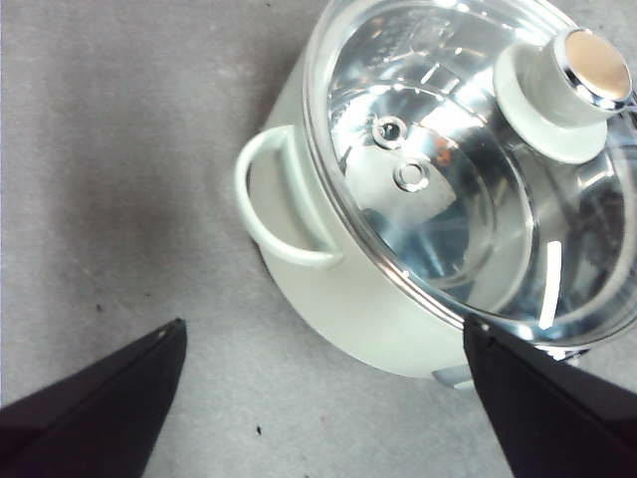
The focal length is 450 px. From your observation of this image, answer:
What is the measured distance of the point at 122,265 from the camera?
0.967ft

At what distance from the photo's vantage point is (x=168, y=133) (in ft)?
1.107

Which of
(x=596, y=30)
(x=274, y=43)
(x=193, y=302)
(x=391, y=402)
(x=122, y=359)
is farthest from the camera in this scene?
(x=596, y=30)

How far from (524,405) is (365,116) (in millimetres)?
281

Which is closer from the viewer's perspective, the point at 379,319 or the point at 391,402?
the point at 379,319

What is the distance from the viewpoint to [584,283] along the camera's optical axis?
0.276 metres

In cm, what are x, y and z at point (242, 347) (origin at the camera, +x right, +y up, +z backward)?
(-5.6, -7.2, -30.2)

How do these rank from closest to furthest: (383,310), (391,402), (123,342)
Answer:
(383,310) → (123,342) → (391,402)

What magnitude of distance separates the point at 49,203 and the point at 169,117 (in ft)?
0.343

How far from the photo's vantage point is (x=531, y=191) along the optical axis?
0.352m

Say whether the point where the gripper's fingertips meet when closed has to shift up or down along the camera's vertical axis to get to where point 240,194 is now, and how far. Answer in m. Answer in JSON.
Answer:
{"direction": "up", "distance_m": 0.047}

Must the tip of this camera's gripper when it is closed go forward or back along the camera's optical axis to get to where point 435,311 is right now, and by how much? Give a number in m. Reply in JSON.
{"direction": "forward", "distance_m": 0.067}

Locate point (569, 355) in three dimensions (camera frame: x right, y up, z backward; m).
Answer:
(0.122, -0.058, -0.227)

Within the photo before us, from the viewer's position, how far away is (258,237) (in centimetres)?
20.4

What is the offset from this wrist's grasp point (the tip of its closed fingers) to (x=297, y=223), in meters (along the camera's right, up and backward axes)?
(-0.014, 0.035, -0.092)

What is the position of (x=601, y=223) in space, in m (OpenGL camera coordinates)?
(0.180, 0.010, -0.297)

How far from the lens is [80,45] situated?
33.9 cm

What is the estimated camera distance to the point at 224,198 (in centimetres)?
33.5

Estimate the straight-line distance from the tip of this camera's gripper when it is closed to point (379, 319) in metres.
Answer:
0.097

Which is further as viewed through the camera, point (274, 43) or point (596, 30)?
point (596, 30)

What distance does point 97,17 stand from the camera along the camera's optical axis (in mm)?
352

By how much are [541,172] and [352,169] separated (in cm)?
14.2

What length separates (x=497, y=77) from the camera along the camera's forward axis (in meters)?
0.219

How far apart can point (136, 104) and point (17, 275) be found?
0.477ft

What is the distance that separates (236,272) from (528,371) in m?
0.245

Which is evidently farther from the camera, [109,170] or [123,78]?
[123,78]

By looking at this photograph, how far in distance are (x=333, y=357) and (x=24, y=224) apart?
0.218 m
